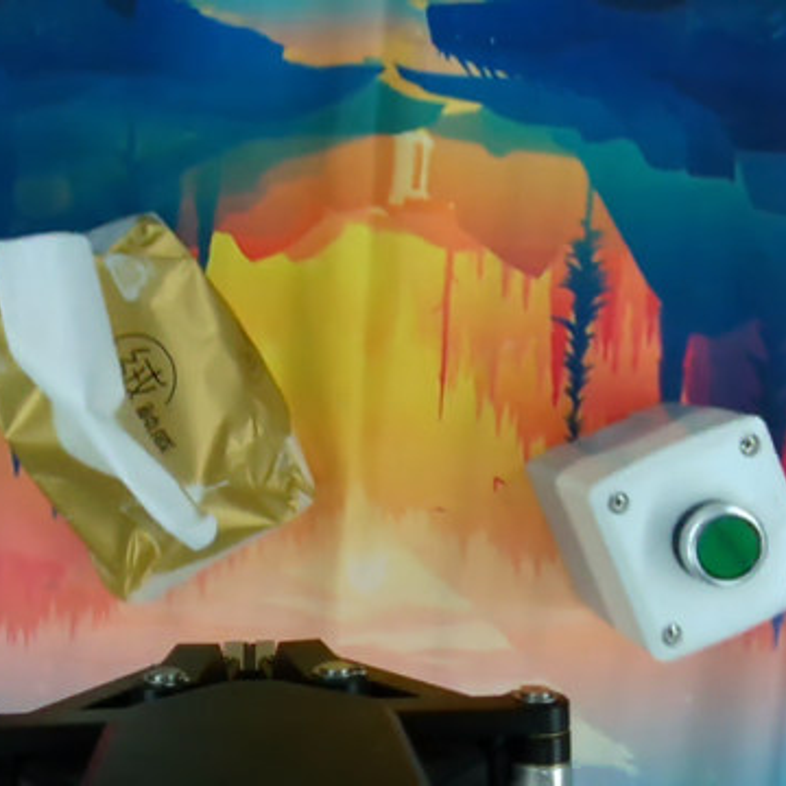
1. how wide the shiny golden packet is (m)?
Roughly 0.097m.
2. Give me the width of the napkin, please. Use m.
Roughly 0.097m.
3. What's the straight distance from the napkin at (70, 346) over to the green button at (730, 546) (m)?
Roughly 0.238m.
